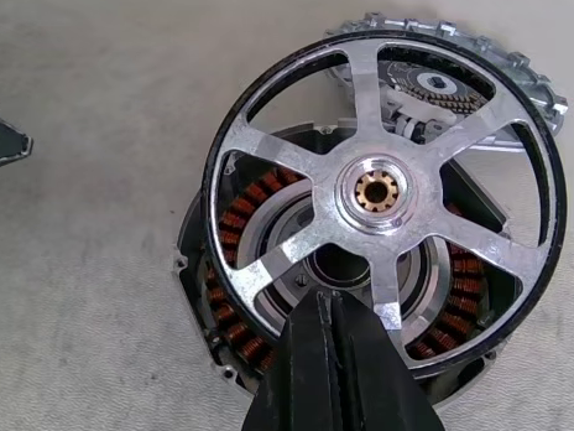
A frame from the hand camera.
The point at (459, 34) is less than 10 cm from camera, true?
nope
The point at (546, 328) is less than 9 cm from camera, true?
nope
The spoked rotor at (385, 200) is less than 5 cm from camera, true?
nope
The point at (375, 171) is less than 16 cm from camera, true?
yep
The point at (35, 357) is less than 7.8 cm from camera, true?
nope
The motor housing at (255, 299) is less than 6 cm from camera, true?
nope
